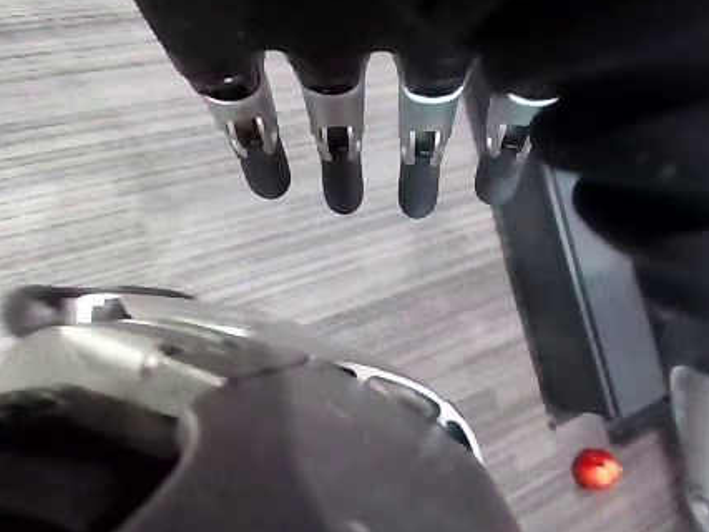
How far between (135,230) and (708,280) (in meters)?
0.572

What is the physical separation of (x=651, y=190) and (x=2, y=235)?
59.2cm

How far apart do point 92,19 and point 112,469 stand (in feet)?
1.929

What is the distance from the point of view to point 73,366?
0.560ft

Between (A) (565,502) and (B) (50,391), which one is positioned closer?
(B) (50,391)

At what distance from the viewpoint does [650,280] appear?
0.076 meters

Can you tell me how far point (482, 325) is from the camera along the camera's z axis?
2.226 ft

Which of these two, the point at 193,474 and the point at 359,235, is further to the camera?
the point at 359,235

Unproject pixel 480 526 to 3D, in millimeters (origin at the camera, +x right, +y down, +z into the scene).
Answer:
(34, 69, 125)

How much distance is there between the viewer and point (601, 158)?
0.068 metres

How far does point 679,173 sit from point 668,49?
16 mm

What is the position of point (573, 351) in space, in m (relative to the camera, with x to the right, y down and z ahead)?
(0.296, 0.114, 0.646)

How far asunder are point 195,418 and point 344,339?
0.495m

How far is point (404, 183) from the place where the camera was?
0.558 ft

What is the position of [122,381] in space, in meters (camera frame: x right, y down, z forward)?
(-0.068, 0.034, 0.152)

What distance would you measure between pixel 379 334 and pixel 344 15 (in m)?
0.570

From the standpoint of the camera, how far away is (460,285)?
2.220 feet

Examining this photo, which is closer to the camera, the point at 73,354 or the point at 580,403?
the point at 73,354

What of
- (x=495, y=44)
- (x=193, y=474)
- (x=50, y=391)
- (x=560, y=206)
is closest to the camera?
(x=495, y=44)

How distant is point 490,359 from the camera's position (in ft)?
2.214

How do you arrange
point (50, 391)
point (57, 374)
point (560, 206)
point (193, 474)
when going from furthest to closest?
point (560, 206) > point (57, 374) > point (50, 391) > point (193, 474)

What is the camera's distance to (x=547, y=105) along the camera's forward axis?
3.03 inches

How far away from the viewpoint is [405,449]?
0.490ft
